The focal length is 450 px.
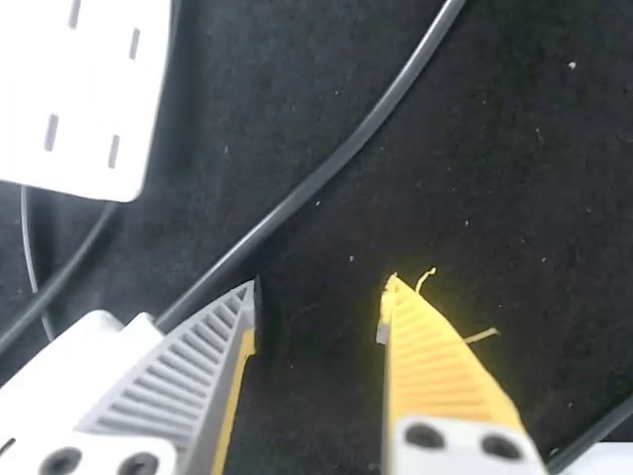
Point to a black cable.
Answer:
[327,169]

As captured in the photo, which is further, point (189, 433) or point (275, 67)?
point (275, 67)

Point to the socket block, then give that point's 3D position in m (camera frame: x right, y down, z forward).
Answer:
(79,89), at (-0.042, -0.026, 0.084)

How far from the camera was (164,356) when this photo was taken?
0.306ft

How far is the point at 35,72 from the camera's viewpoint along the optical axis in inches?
3.10

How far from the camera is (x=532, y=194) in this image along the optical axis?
12.8 cm

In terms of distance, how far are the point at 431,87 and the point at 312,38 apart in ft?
0.112

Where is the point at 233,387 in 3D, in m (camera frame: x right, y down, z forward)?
(-0.015, 0.034, 0.098)

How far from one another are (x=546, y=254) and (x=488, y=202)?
24 mm

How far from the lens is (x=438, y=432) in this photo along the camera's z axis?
0.242 feet

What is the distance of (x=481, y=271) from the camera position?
0.129 meters

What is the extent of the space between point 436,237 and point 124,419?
89 mm

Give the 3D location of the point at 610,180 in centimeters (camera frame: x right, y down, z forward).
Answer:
(8.8, -1.4, 13.0)

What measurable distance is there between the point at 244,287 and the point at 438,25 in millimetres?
84

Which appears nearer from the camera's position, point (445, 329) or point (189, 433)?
point (189, 433)

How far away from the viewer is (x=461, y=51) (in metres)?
0.120

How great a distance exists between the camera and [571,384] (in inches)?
5.44

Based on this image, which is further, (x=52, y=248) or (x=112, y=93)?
(x=52, y=248)

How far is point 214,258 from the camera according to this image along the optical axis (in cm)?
11.9
